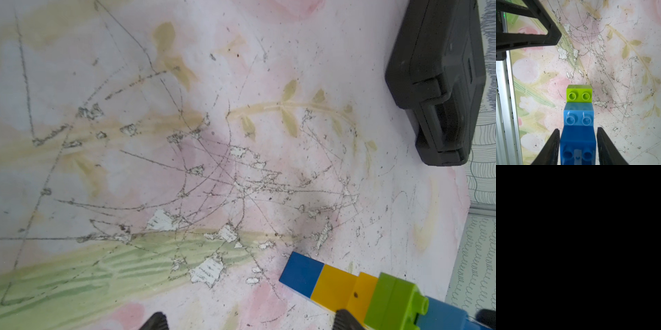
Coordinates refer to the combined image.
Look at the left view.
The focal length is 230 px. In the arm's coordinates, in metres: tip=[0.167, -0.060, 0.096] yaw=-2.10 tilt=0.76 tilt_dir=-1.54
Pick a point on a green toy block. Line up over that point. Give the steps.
Green toy block: at (391, 304)
Where the gripper would land: (173, 262)
Offset right in the image ≈ 0.086 m
Offset up in the image ≈ -0.013 m
Image right, in the arm's axes = (cos(yaw), sin(yaw)) = (cos(-2.10), sin(-2.10)) = (-0.505, -0.863)
Image up, in the arm's axes = (-sin(yaw), cos(yaw)) = (0.863, -0.505)
Move = offset right · image right + offset up · image up = 0.086 · (-0.505, -0.863) + (-0.013) · (0.863, -0.505) = (-0.055, -0.068) m
New position = tip + move = (0.167, -0.060) + (-0.055, -0.068) = (0.112, -0.128) m
Length of the move = √((-0.055)² + (-0.068)²) = 0.087 m
Lined up before moving (within 0.02 m)? 0.087 ≥ 0.02, so no
